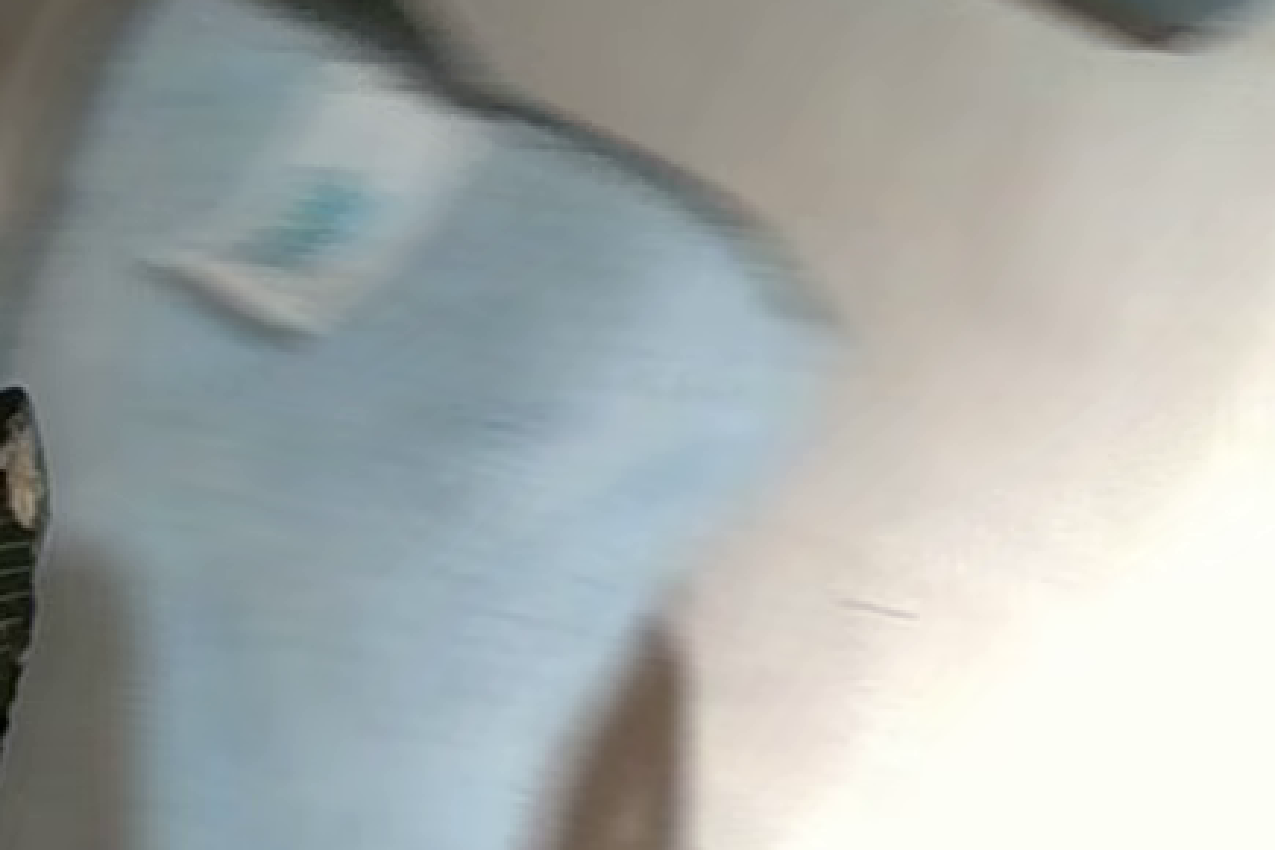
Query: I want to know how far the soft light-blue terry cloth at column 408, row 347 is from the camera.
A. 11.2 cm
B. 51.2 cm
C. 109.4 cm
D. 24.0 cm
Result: D.
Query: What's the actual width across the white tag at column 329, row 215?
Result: 2.2 cm
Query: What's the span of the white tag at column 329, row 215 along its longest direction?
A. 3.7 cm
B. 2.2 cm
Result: A.
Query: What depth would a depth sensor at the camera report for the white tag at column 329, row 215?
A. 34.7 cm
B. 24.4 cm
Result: B.
